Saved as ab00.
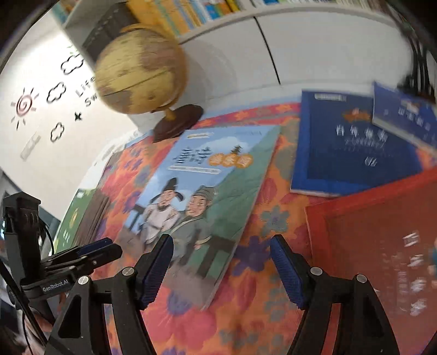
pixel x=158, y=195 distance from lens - 22.2 centimeters
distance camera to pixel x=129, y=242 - 19.7 centimeters
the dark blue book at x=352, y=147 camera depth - 13.3 centimeters
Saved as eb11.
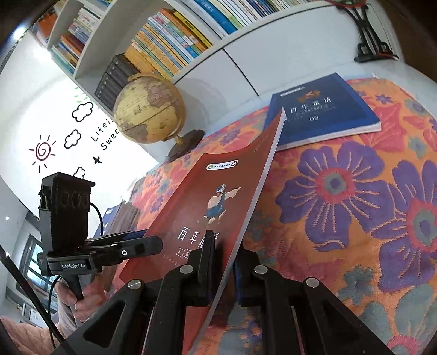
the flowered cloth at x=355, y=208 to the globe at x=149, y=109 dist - 39.7 centimeters
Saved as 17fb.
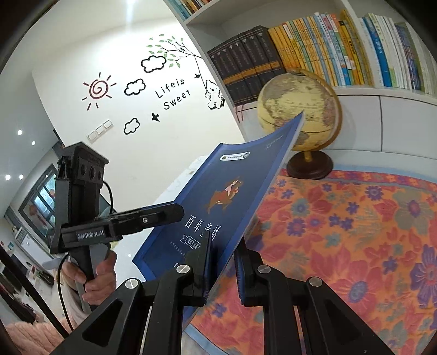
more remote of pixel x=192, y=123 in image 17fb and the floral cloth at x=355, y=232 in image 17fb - Pixel x=192, y=123 in image 17fb
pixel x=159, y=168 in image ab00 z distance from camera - 25.8 centimeters
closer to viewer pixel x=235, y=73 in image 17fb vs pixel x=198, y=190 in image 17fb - Pixel x=198, y=190 in image 17fb
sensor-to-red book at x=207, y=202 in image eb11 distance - 18.7 centimeters
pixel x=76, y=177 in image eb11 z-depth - 15.9 centimeters
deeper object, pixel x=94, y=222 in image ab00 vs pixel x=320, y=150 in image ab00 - Pixel x=94, y=222 in image ab00
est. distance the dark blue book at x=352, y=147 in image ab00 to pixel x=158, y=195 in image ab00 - 24.8 centimeters
